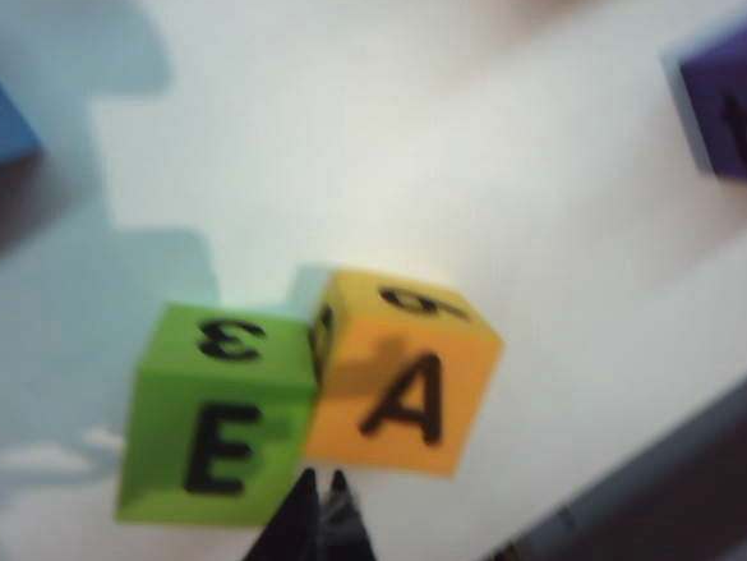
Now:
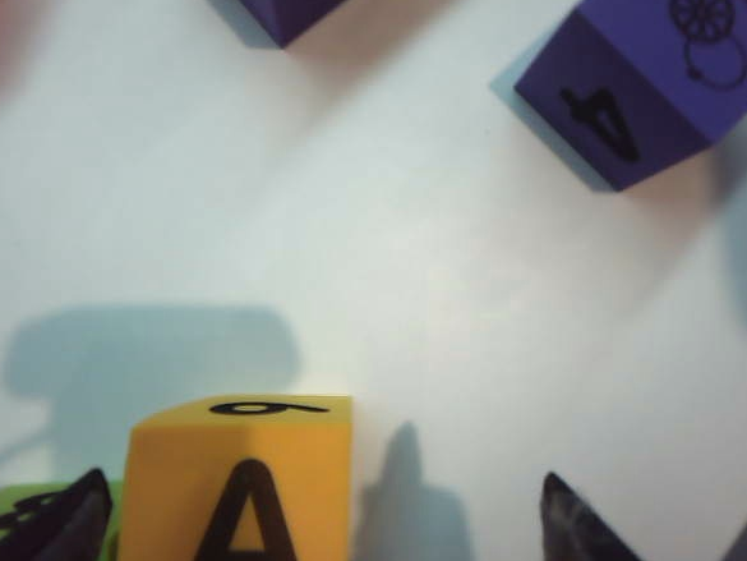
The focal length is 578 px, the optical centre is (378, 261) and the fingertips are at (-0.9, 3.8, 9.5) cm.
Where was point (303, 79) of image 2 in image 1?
[505, 7]
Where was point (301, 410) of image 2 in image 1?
[452, 317]
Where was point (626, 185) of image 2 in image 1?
[725, 174]
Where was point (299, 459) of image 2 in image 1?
[459, 357]
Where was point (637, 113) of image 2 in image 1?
out of view
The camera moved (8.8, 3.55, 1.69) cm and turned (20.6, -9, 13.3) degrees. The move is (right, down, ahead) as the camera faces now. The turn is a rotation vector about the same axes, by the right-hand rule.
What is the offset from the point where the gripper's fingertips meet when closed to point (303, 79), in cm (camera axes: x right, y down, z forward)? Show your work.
Same point in image 1: (505, 7)
Lens distortion: small
With the camera's turn undone = (505, 7) rotated by (-20.6, 9, -13.3) degrees = (551, 192)
Shift in x = 551 - 303 = 248 px
Pixels from centre = 551 - 378 = 173 px
Depth = (focal length * move right - pixels from centre * move ahead) / shift = (578 * 8.8 - 173 * 1.69) / 248 = (5086.4 - 292.37) / 248 = 4794.03 / 248 = 19.3 cm
Right of the camera = (x - centre x) * depth / focal length = (303 - 378) * 19.3 / 578 = -2.5 cm
Down from the camera = (y - centre y) * depth / focal length = (79 - 261) * 19.3 / 578 = -6.1 cm
From the fingertips = (right, down, depth) - fingertips = (-2.5, -6.1, 19.3) - (-0.9, 3.8, 9.5) = (-1.6, -9.9, 9.8) cm
Would closing now pinch that exact spot? no
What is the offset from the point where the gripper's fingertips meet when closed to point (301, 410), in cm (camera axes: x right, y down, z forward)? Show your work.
Same point in image 1: (452, 317)
Lens distortion: small
With the camera's turn undone = (452, 317) rotated by (-20.6, 9, -13.3) degrees = (599, 516)
Shift in x = 599 - 301 = 298 px
Pixels from centre = 599 - 378 = 221 px
Depth = (focal length * move right - pixels from centre * move ahead) / shift = (578 * 8.8 - 221 * 1.69) / 298 = (5086.4 - 373.49) / 298 = 4712.91 / 298 = 15.8 cm
Right of the camera = (x - centre x) * depth / focal length = (301 - 378) * 15.8 / 578 = -2.1 cm
Down from the camera = (y - centre y) * depth / focal length = (410 - 261) * 15.8 / 578 = 4.1 cm
From the fingertips = (right, down, depth) - fingertips = (-2.1, 4.1, 15.8) - (-0.9, 3.8, 9.5) = (-1.2, 0.3, 6.3) cm
Would closing now pinch that exact spot? no
